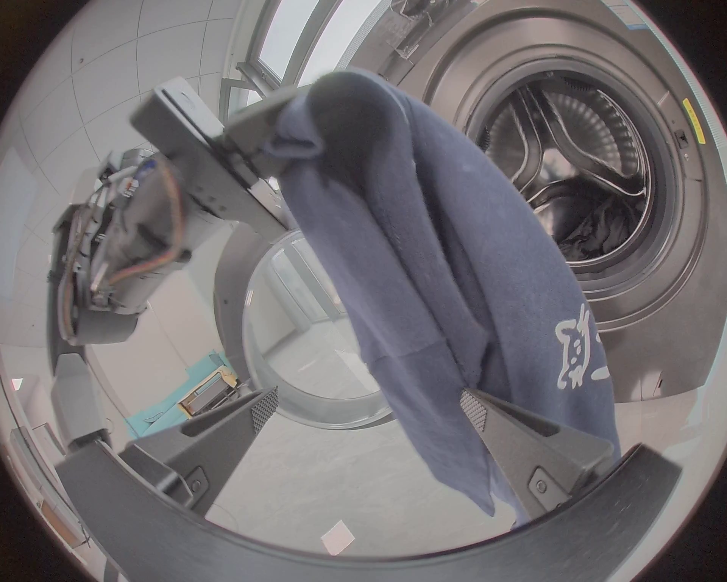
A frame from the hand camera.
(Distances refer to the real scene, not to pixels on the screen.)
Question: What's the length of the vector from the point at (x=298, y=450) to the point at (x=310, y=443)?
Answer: Approximately 0.072m.

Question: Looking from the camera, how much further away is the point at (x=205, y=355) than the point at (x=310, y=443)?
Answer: Approximately 1.846m.

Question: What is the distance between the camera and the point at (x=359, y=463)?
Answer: Approximately 0.498m.

